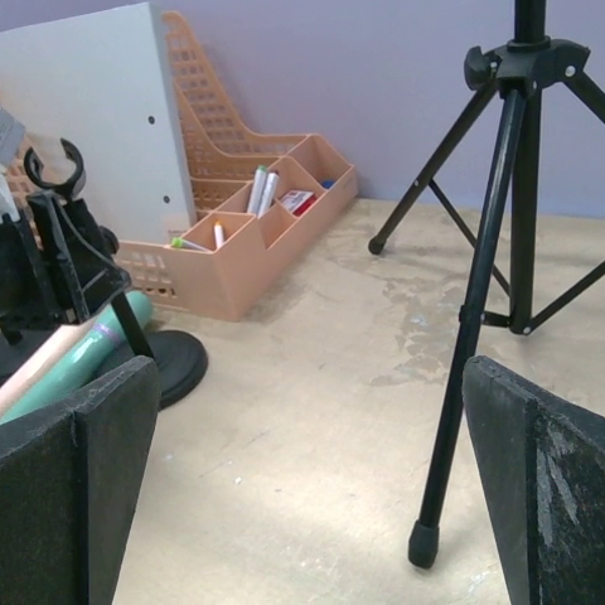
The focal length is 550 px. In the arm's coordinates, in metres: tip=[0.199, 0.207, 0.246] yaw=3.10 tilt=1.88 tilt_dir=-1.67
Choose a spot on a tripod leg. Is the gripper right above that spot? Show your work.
Tripod leg: pixel (426, 528)
Going straight down, the gripper lands: below the picture
Offset right in the picture: about 0.030 m
Offset up in the picture: about 0.091 m
Picture right, in the arm's axes = (cos(yaw), sin(yaw)) = (cos(3.10), sin(3.10)) = (-0.999, 0.042)
Picture up, in the arm's axes = (-sin(yaw), cos(yaw)) = (-0.042, -0.999)
Move = offset right * picture right + offset up * picture up = 0.030 * (-0.999, 0.042) + 0.091 * (-0.042, -0.999) = (-0.034, -0.090) m
Target = tip + move = (0.199, 0.207) + (-0.034, -0.090) = (0.165, 0.117) m
Distance to move = sqrt((-0.034)^2 + (-0.090)^2) = 0.096 m
Lined up (within 0.02 m)? 0.096 >= 0.02, so no
